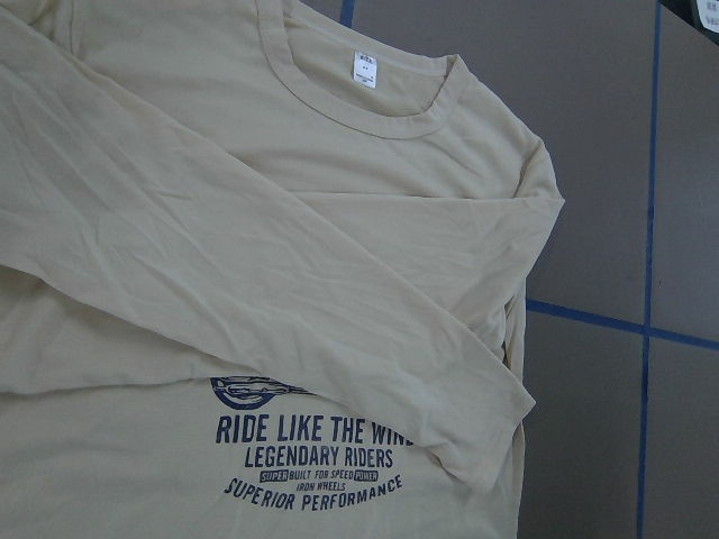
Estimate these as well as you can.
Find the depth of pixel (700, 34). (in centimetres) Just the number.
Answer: 68.0
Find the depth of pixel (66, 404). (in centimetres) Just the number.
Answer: 28.7
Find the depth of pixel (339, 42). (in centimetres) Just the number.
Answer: 39.8
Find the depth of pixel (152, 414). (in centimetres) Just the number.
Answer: 30.8
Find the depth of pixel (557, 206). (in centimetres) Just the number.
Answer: 48.0
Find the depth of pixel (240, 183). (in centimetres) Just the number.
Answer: 34.7
